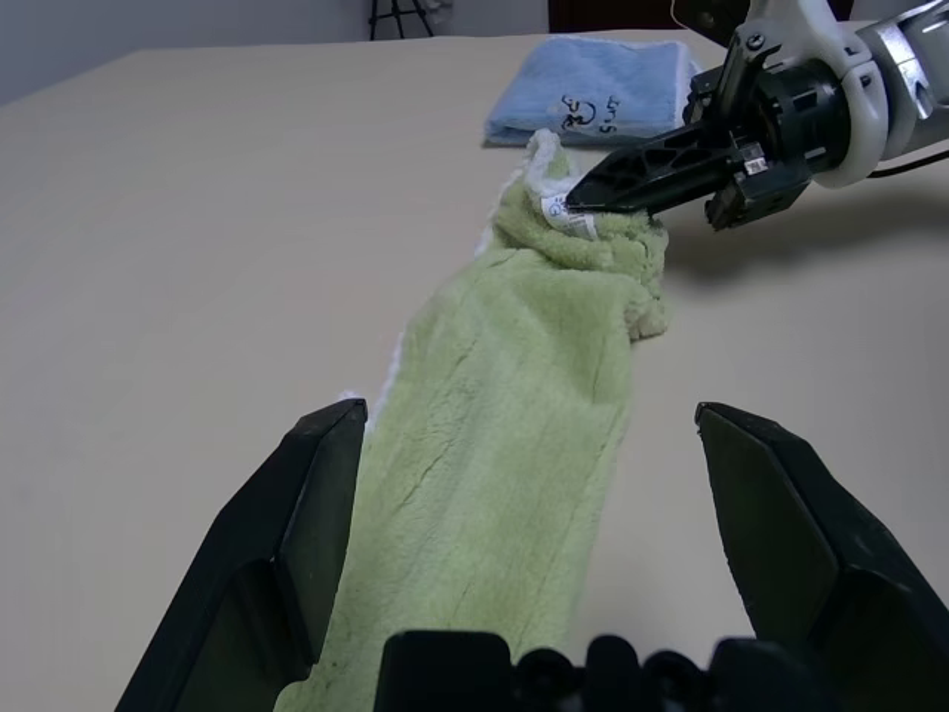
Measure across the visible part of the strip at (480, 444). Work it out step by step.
Real size ~ 10.9 cm
Endpoints: (376, 410), (607, 487)
Size in the image = sqrt((607 - 376)**2 + (487 - 410)**2) = 243 px
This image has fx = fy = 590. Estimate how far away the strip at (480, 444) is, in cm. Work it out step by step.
Depth = focal length * real size / size in the image = 590 * 10.9 / 243 = 26.5 cm
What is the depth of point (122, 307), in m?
0.406
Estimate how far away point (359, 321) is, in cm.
34.2
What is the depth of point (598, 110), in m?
0.450
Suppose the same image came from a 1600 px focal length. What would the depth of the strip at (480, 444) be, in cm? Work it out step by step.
Depth = focal length * real size / size in the image = 1600 * 10.9 / 243 = 71.8 cm
